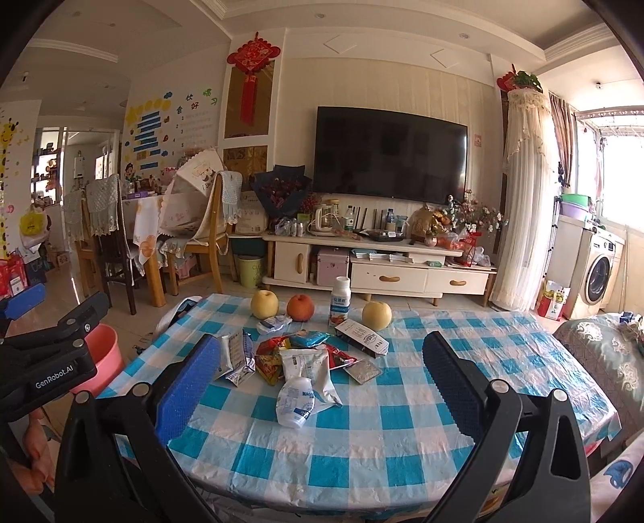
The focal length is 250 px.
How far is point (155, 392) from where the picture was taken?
0.06 m

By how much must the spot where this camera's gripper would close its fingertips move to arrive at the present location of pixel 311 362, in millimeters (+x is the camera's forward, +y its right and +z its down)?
(324, -25, 148)

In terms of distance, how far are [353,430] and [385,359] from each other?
8.36 inches

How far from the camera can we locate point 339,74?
157.5 centimetres

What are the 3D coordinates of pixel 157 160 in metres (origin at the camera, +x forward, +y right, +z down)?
(1.961, -1.704, -1.086)

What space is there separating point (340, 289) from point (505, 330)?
554mm

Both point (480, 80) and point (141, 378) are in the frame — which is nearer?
point (141, 378)

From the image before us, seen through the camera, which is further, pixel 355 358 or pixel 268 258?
pixel 268 258

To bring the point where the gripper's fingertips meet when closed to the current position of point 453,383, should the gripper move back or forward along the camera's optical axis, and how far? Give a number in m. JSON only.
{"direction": "back", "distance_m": 0.052}

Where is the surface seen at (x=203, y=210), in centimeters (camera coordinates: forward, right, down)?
(151.8, -82.1, -38.2)

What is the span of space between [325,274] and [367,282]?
0.30 meters

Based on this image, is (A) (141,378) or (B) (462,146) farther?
(B) (462,146)

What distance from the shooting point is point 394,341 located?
59.4 cm

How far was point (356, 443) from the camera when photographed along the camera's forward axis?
0.31m

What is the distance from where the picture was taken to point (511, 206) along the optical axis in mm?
1435

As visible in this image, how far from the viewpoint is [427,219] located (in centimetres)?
176.9

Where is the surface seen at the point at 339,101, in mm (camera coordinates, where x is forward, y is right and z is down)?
(1653, 128, -1302)

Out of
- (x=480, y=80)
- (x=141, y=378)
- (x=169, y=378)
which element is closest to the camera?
(x=169, y=378)

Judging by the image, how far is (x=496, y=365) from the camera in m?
0.47

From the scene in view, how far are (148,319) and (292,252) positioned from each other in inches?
44.27

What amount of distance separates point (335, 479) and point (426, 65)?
8.104ft

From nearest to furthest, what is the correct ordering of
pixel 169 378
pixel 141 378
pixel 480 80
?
pixel 169 378 < pixel 141 378 < pixel 480 80

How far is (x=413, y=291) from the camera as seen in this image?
1.72 meters

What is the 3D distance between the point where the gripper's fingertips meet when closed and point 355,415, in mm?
334

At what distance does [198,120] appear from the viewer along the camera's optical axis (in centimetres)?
180.7

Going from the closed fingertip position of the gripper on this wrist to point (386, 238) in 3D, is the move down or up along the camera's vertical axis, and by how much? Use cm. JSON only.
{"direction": "up", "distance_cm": 23.4}

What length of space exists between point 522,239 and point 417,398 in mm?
1674
